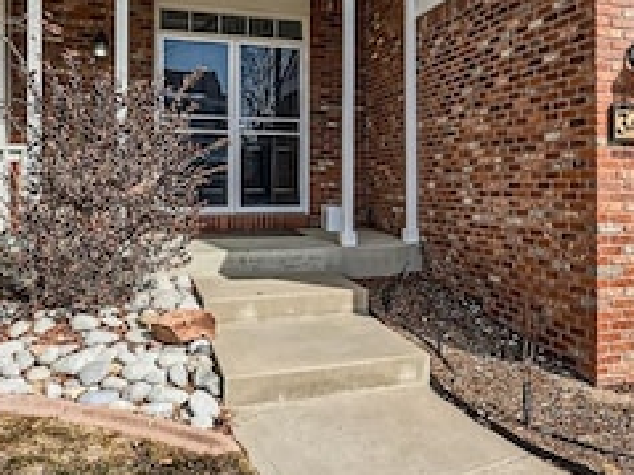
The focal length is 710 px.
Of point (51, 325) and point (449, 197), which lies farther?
point (449, 197)

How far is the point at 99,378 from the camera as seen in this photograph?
432cm

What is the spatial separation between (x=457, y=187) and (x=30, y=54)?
368 cm

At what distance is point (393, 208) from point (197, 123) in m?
2.45

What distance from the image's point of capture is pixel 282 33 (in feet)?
27.8

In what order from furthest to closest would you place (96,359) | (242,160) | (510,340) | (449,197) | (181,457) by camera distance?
(242,160), (449,197), (510,340), (96,359), (181,457)

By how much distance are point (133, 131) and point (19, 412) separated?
2.03 m

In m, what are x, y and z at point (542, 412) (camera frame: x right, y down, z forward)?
(1.34, 1.01, 4.06)

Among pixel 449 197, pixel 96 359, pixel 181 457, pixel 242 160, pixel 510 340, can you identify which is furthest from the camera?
pixel 242 160

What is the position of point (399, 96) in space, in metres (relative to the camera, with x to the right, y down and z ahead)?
(0.95, -1.57, 7.65)

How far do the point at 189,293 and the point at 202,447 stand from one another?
1988 mm

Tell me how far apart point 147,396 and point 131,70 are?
4707mm

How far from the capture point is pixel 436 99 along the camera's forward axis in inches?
265

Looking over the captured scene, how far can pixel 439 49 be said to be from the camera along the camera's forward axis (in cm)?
670

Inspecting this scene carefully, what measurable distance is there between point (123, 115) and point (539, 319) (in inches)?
138

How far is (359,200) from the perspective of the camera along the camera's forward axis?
28.8ft

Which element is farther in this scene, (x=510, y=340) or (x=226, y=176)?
(x=226, y=176)

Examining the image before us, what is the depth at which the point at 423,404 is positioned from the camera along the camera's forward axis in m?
4.29

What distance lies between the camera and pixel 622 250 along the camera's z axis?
14.5ft

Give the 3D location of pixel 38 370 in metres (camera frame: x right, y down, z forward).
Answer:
(-1.55, 0.74, 4.49)

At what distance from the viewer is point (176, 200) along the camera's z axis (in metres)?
5.44

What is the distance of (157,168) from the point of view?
522cm
